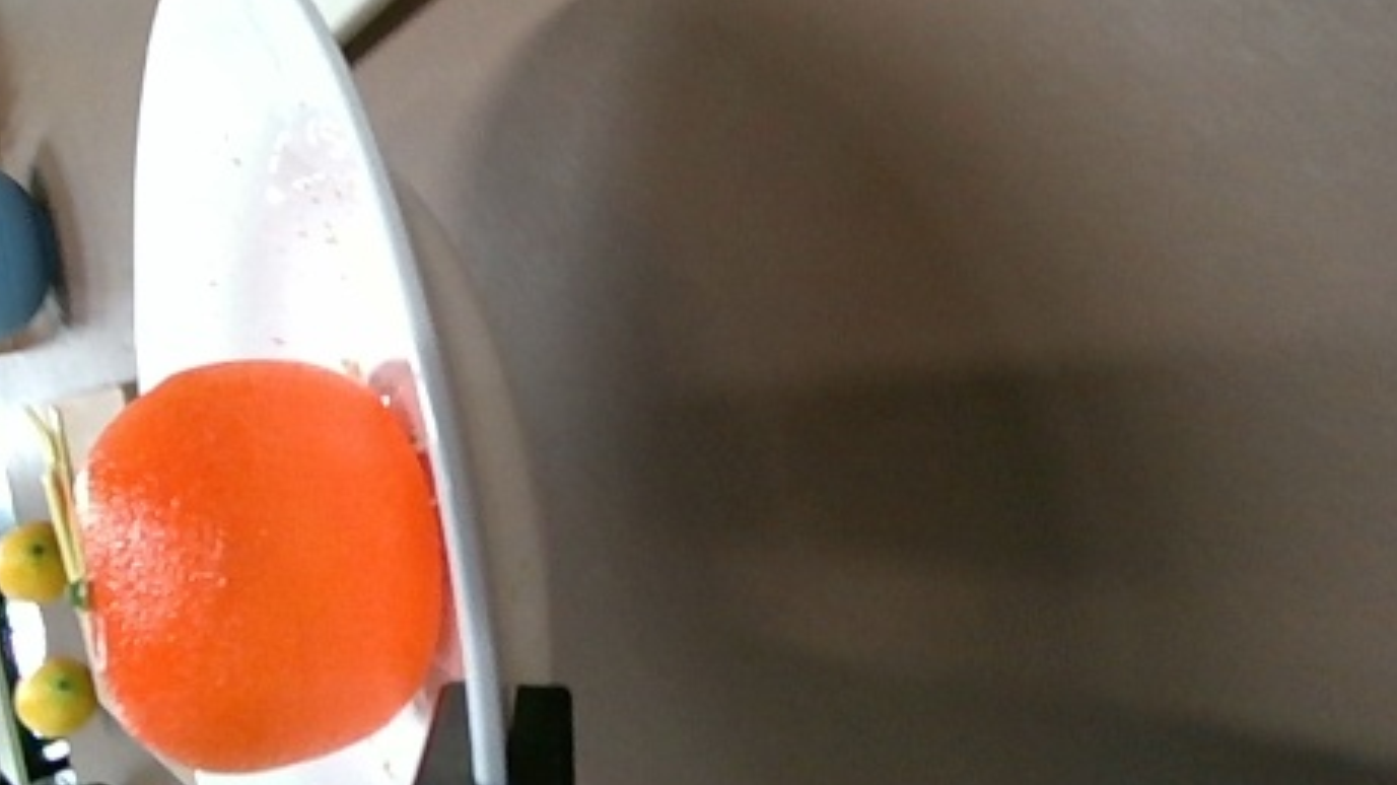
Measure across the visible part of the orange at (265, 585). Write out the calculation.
Physical size ~ 6.3 cm
Opposite edges: (248, 364), (280, 765)
Size in the image = sqrt((280 - 248)**2 + (765 - 364)**2) = 402 px
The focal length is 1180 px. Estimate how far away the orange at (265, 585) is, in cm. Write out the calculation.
Distance from the camera = focal length * physical size / size in the image = 1180 * 6.3 / 402 = 18.5 cm
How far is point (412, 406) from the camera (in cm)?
19.7
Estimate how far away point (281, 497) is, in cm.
17.9
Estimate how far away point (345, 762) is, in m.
0.246
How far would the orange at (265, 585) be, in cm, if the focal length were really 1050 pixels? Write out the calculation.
Distance from the camera = focal length * physical size / size in the image = 1050 * 6.3 / 402 = 16.5 cm
